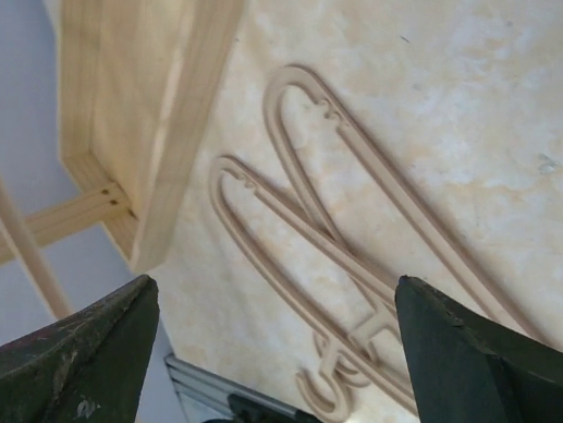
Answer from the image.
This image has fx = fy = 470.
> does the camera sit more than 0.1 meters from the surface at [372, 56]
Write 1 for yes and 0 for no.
1
